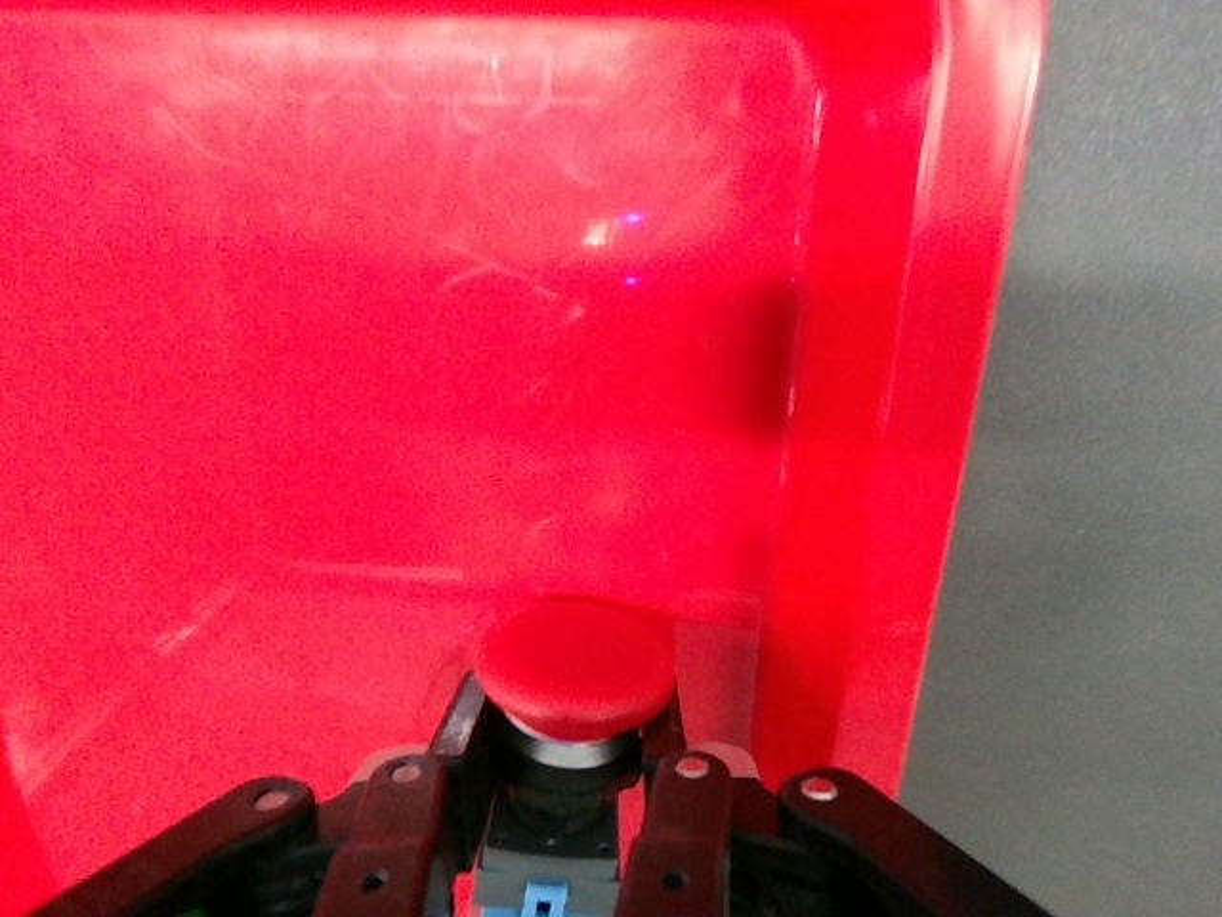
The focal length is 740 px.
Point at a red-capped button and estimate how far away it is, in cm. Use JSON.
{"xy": [573, 665], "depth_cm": 13.8}
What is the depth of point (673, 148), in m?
0.130
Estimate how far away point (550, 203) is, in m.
0.135
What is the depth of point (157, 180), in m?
0.137
